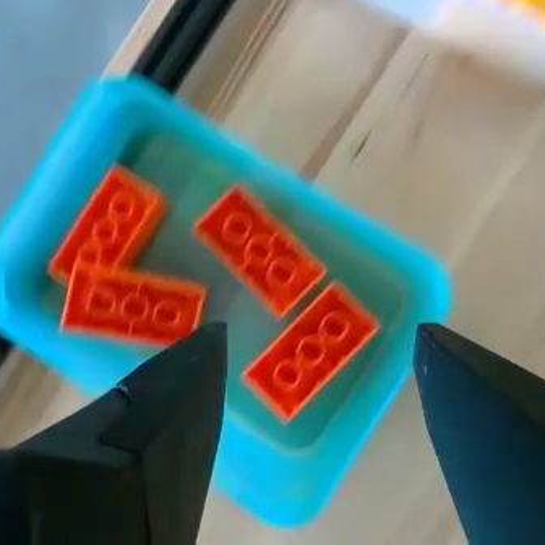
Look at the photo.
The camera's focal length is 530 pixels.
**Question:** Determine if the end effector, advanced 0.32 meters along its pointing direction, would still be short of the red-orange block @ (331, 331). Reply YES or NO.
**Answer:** NO.

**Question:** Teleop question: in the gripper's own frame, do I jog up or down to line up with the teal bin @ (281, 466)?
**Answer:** The gripper should go down.

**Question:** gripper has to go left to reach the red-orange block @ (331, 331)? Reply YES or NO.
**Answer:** NO.

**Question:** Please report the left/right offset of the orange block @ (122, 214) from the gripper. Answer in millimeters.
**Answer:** Estimate: 95 millimeters left.

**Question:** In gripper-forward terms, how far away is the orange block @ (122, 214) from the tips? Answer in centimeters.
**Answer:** Around 17.0 centimeters forward.

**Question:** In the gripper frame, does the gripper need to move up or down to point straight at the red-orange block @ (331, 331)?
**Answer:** Move down.

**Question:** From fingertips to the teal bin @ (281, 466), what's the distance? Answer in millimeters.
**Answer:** Looks like 189 millimeters.

